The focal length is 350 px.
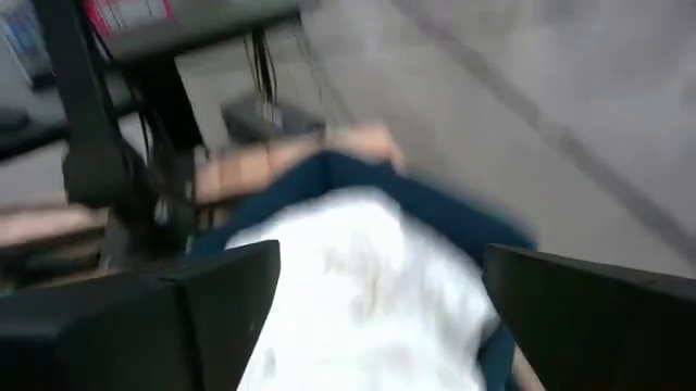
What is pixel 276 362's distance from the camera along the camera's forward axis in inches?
10.47

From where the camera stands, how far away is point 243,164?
637 mm

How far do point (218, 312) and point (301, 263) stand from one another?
256 millimetres

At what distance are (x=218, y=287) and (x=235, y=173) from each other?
1.922ft

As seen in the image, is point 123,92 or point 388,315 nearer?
point 388,315

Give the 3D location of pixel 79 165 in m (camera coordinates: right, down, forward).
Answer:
(-0.299, -0.035, 0.389)

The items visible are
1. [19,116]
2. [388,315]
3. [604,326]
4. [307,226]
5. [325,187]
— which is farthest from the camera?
[19,116]

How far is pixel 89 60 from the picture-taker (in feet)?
1.311

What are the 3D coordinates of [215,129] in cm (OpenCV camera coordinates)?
(-67.0, -34.1, 178.1)

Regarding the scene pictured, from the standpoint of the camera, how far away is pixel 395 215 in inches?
14.31

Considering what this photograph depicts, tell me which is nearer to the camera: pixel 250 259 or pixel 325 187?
pixel 250 259

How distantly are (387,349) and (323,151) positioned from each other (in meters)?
0.271

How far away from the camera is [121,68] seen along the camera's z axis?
25.93 inches

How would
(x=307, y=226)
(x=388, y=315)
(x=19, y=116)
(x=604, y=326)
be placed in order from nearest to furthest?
(x=604, y=326) → (x=388, y=315) → (x=307, y=226) → (x=19, y=116)

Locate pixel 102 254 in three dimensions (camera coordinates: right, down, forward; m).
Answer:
(-0.342, 0.080, 0.487)

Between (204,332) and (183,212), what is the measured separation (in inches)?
20.83

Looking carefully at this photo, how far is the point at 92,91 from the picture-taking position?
40.0 cm

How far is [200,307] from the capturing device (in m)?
0.063

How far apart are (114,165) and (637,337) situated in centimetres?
46.4

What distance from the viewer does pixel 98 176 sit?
391 mm

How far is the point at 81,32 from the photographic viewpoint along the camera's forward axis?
0.397 metres

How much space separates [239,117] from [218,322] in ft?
5.846

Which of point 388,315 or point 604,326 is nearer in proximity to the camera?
point 604,326
